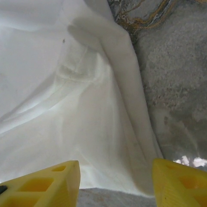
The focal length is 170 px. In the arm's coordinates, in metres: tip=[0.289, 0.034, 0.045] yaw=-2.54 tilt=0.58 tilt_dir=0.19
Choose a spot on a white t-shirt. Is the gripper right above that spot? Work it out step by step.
White t-shirt: pixel (40, 86)
Where the gripper would land: (135, 148)
Offset right in the image ≈ -0.094 m
Offset up in the image ≈ 0.039 m
Image right, in the arm's axes = (cos(yaw), sin(yaw)) = (cos(-2.54), sin(-2.54)) = (-0.824, -0.566)
Image up, in the arm's axes = (-sin(yaw), cos(yaw)) = (0.566, -0.824)
Move = offset right × image right + offset up × image up = -0.094 × (-0.824, -0.566) + 0.039 × (0.566, -0.824) = (0.100, 0.021) m
Target = tip + move = (0.289, 0.034) + (0.100, 0.021) = (0.389, 0.055) m
Length of the move = √(0.100² + 0.021²) = 0.102 m
Lined up (within 0.02 m)? 0.102 ≥ 0.02, so no
